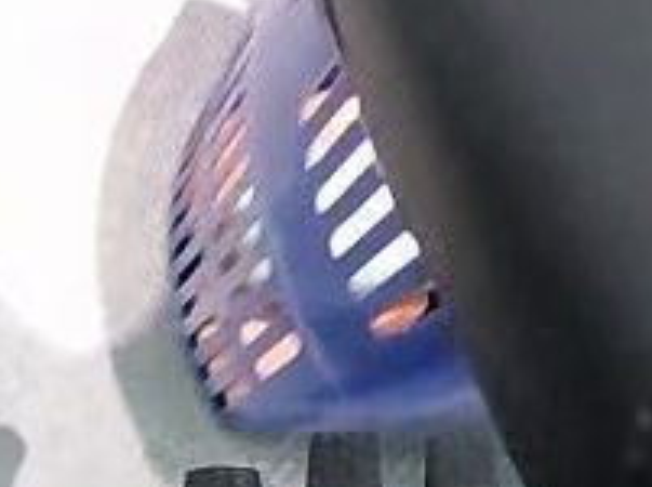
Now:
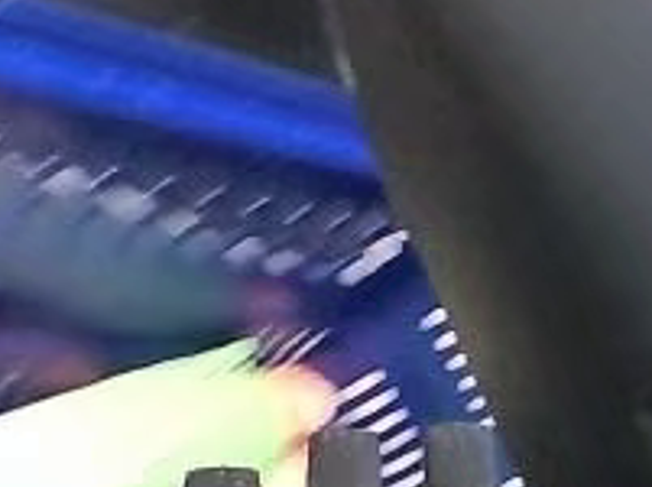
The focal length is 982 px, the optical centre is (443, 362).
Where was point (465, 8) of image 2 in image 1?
on the gripper
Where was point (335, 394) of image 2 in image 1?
out of view
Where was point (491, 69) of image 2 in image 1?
on the gripper
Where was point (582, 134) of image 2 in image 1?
on the gripper
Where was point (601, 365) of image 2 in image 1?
on the gripper
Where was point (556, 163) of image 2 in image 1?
on the gripper
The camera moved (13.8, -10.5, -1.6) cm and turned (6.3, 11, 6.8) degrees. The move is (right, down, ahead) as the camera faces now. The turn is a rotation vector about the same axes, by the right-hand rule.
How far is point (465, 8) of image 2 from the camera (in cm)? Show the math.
In image 1: it moves with the camera, so can't triangulate
Estimated depth ≈ 6.9 cm
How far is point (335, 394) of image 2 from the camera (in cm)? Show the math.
In image 1: out of view, so can't triangulate
Estimated depth ≈ 61.3 cm
